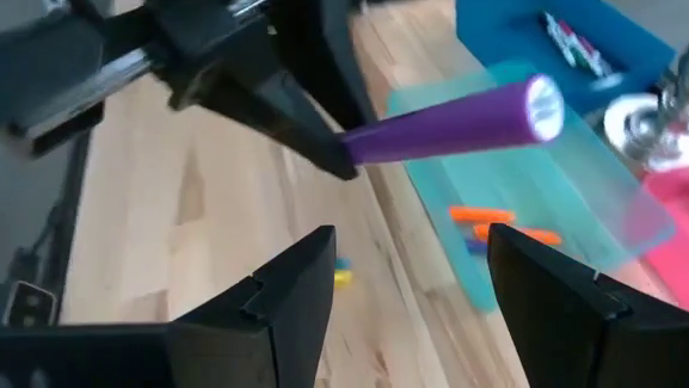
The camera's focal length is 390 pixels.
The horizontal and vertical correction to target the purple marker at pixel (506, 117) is 18 mm to the right and 37 mm up.
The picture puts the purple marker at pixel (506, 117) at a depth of 86 mm.
